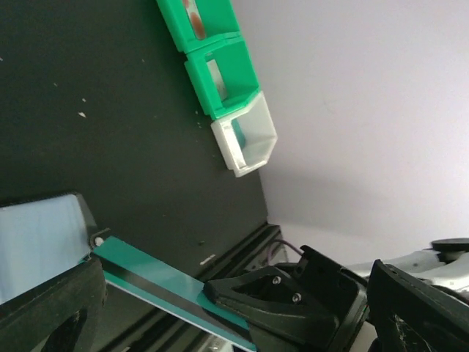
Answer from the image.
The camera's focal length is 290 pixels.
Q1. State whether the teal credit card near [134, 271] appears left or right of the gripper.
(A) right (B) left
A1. B

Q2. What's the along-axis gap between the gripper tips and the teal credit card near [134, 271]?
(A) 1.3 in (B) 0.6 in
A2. A

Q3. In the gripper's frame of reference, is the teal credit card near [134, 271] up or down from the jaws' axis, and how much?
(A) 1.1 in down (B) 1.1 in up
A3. A

